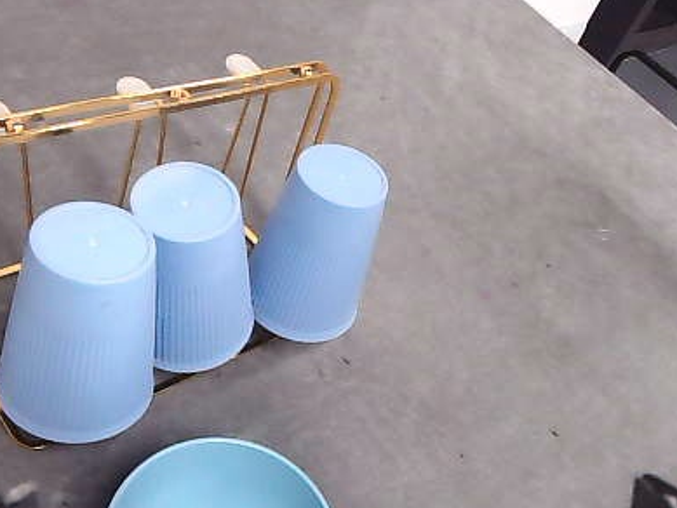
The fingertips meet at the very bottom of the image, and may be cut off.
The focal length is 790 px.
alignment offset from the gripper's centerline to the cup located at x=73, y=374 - left: 129 mm / down: 92 mm
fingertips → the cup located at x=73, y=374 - 293 mm
